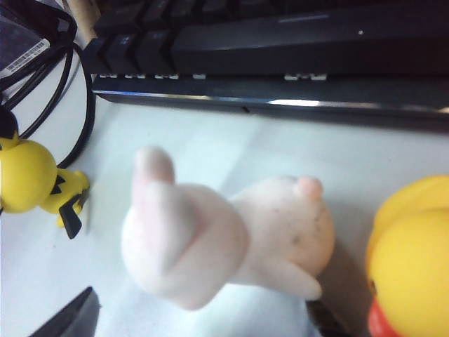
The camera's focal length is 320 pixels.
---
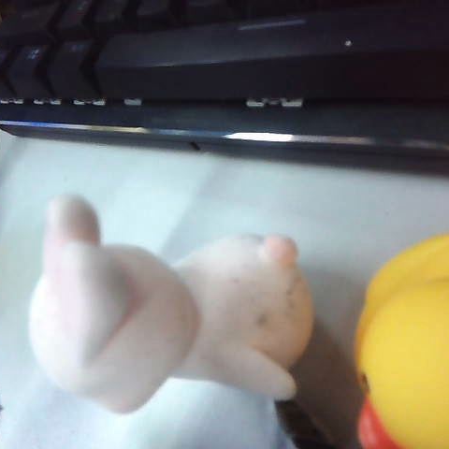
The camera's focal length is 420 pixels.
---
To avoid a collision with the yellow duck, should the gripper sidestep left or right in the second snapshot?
left
